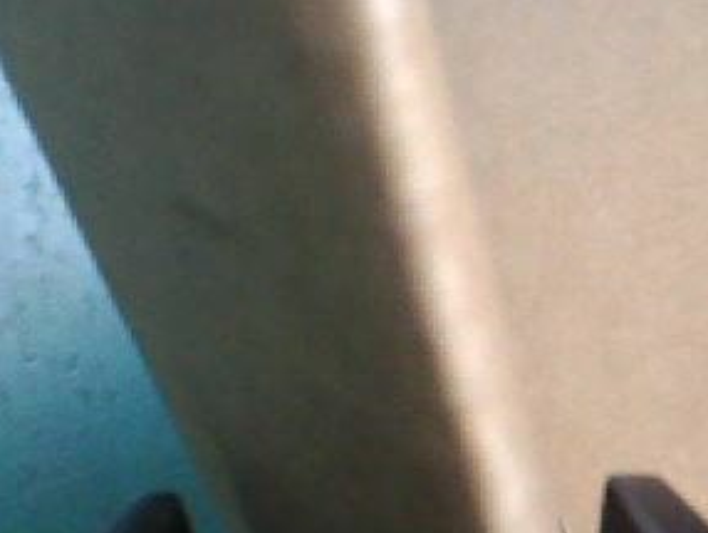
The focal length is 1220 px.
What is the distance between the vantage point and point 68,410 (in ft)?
1.006

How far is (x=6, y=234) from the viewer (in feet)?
1.032

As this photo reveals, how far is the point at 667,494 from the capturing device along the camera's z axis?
0.369 ft

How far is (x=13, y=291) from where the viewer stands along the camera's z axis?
0.311 metres

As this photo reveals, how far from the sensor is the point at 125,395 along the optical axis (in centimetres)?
31.3

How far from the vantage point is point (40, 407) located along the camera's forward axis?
0.304m

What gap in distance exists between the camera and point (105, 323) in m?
0.316
